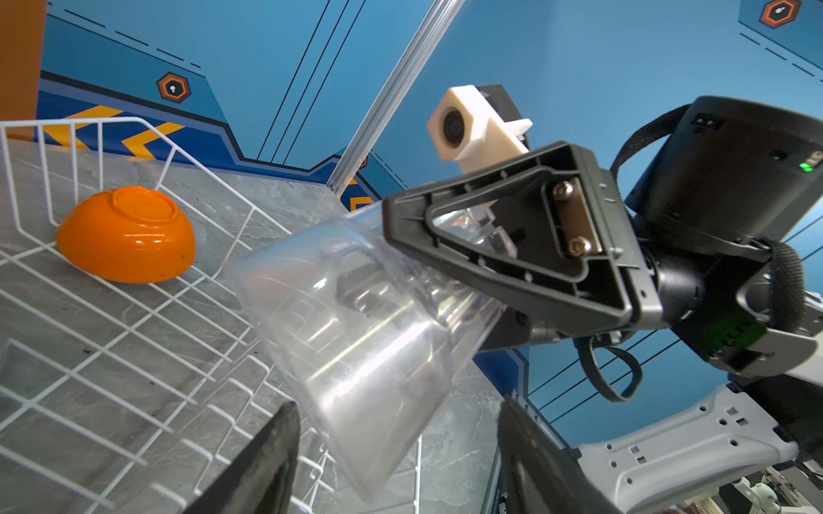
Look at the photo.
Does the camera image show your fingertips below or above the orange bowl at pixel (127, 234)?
below
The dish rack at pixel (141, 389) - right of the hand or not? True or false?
false
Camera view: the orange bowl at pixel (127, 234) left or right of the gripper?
left
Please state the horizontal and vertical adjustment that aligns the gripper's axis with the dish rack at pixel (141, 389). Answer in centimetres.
left 24 centimetres and down 14 centimetres
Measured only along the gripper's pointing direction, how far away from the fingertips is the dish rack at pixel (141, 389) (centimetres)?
13 centimetres
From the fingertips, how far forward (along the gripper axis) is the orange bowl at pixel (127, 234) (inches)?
8 inches
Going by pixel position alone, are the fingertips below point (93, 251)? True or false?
true
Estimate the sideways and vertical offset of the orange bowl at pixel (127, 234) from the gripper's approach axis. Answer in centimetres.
left 27 centimetres and down 3 centimetres
